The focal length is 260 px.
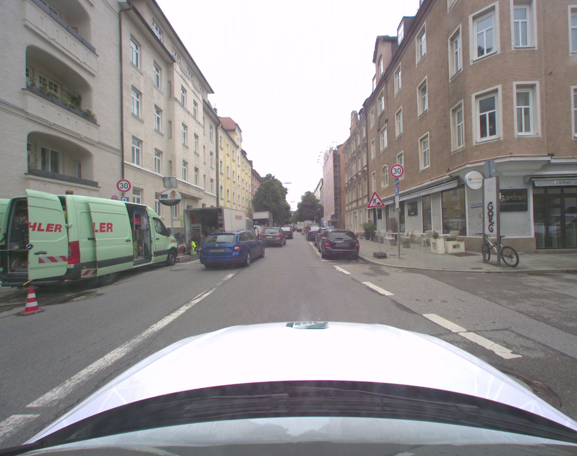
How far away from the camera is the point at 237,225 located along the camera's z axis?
20.1m

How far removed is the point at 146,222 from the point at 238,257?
13.0ft

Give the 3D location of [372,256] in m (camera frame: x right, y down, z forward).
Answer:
(3.98, 1.32, 11.94)

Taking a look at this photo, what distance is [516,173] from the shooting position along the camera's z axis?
391 inches

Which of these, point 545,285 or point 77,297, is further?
point 77,297

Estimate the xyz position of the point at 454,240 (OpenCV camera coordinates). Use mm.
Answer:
(7525, 560, 11215)

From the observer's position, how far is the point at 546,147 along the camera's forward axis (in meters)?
9.71

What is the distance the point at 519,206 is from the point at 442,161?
452 cm

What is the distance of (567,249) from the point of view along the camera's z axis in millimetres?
9785

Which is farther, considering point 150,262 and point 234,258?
point 150,262

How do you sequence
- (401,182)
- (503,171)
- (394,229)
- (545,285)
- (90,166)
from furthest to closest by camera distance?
(394,229) > (401,182) > (90,166) > (503,171) > (545,285)

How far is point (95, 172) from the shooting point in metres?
15.4

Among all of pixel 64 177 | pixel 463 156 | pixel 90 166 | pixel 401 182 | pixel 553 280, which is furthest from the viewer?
pixel 401 182

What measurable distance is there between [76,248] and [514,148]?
15011 mm

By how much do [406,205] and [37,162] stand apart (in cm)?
2141

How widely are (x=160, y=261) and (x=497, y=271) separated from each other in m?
12.0

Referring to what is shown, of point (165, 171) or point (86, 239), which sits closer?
point (86, 239)

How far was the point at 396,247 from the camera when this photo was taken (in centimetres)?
1476

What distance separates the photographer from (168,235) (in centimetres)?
1142

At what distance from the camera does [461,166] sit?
36.0 ft

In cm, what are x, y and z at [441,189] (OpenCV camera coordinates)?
(814, -205, 1312)

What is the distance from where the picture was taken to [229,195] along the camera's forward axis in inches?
1707

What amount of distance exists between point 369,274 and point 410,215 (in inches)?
461
